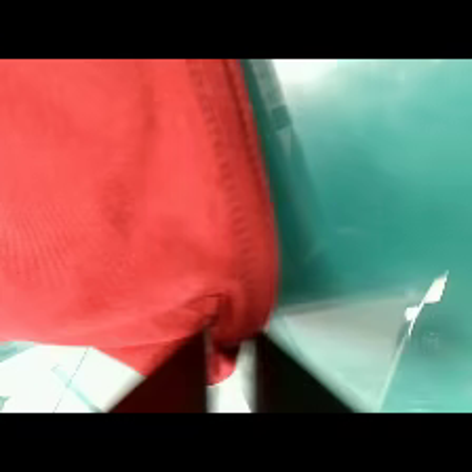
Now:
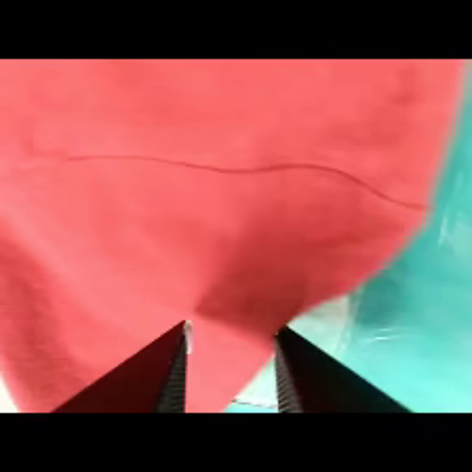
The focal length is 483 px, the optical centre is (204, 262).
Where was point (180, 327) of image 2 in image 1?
on the gripper
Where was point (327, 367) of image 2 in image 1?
on the gripper
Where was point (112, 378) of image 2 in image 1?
on the gripper
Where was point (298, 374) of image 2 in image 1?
on the gripper
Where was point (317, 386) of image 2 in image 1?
on the gripper
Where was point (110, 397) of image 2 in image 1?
on the gripper
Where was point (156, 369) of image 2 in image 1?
on the gripper
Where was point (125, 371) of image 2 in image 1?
on the gripper
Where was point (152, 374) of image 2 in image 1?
on the gripper
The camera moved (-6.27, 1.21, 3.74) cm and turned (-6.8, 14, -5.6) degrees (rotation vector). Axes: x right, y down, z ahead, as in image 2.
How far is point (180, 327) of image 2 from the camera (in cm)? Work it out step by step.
Same point in image 1: it moves with the camera, so can't triangulate
Depth ≈ 15.7 cm
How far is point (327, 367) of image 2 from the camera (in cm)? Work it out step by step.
Same point in image 1: it moves with the camera, so can't triangulate
Depth ≈ 12.8 cm
